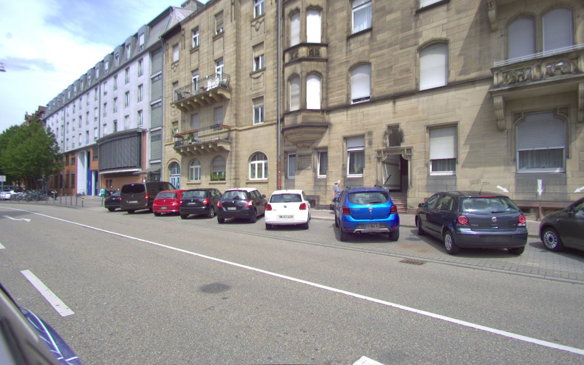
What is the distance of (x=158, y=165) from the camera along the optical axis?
30.8 metres

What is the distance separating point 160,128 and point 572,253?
31117 mm

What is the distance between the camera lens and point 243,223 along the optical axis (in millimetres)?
13745

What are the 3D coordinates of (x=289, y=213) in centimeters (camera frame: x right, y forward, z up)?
(6, 1098, -113)

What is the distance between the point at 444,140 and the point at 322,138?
245 inches

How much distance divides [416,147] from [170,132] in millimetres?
22628

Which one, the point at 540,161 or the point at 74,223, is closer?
the point at 540,161

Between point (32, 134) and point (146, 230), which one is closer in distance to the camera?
point (146, 230)

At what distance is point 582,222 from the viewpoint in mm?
6503

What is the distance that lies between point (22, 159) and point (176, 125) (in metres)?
33.9

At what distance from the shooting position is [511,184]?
37.1 ft

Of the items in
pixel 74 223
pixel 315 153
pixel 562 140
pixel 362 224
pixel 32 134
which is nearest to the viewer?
pixel 362 224

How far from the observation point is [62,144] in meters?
55.3

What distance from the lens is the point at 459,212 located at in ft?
23.0

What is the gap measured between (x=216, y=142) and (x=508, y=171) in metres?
16.8

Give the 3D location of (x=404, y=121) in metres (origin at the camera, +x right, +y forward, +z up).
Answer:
(5.38, 13.99, 2.68)

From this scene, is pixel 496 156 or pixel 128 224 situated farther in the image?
pixel 128 224

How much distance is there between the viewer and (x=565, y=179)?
10304 millimetres

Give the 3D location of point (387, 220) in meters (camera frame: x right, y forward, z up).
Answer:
(2.78, 8.46, -1.07)

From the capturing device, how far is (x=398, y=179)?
1648cm

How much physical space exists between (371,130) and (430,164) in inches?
125

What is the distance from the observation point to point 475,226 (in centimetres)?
684

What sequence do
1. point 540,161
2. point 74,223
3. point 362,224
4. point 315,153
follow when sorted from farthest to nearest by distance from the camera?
point 315,153
point 74,223
point 540,161
point 362,224
